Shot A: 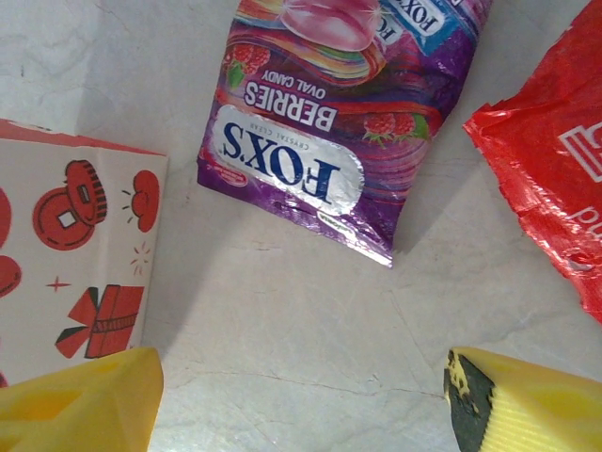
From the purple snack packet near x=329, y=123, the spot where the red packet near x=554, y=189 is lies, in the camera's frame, 66 mm right, 36 mm down and 54 mm back.
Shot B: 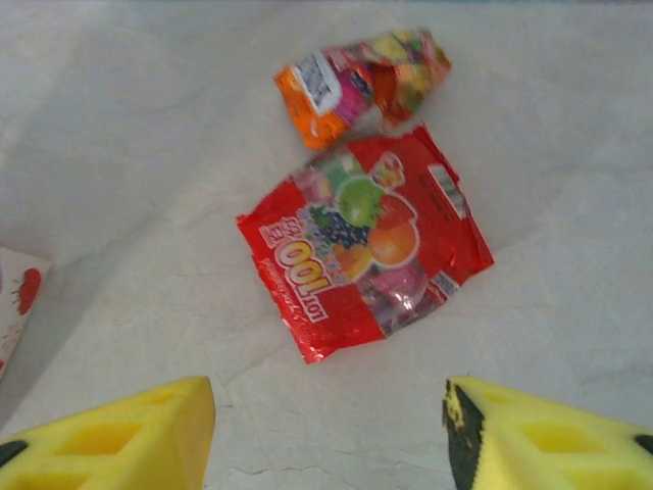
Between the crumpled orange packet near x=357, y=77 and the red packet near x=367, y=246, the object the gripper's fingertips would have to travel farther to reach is the crumpled orange packet.
